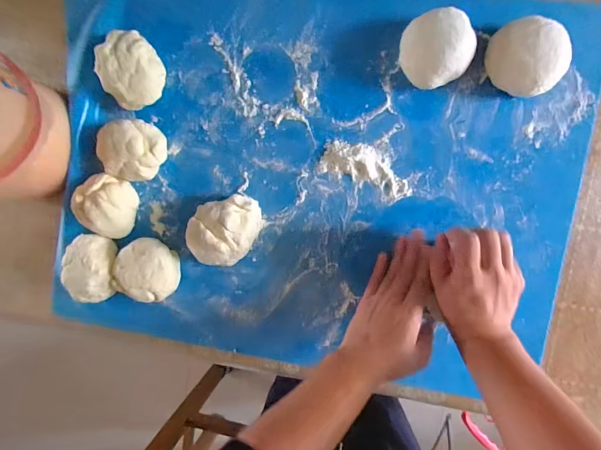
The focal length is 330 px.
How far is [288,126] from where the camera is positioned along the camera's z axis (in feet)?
1.421

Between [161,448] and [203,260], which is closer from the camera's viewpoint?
[203,260]

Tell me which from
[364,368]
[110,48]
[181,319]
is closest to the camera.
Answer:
[364,368]

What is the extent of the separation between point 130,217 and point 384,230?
34.8cm

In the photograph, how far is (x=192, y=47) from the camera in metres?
0.437

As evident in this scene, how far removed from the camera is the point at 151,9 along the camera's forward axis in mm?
440

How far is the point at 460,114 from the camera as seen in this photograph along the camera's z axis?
403 millimetres

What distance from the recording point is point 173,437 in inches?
28.26

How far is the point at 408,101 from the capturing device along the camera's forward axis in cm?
41.0

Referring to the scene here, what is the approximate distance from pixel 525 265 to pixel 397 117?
9.71 inches

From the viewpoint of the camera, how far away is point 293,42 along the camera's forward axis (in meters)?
0.420

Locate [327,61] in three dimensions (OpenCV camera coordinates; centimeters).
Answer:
(3.5, -20.7, 41.7)

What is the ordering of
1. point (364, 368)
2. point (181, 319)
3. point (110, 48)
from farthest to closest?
point (181, 319)
point (110, 48)
point (364, 368)

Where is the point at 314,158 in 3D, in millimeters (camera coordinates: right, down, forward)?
(19, -87, 432)

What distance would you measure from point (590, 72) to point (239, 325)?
53.5cm

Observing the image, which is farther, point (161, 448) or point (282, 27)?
point (161, 448)

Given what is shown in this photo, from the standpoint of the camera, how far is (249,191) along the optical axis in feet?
1.472

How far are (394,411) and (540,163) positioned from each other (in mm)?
594

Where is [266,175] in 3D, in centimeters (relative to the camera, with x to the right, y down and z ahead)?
(-4.6, -6.7, 44.4)

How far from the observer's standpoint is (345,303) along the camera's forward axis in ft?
1.469

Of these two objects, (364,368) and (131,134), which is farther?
(131,134)

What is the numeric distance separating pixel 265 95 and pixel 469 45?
0.244 metres

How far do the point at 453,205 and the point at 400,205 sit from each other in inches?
2.51
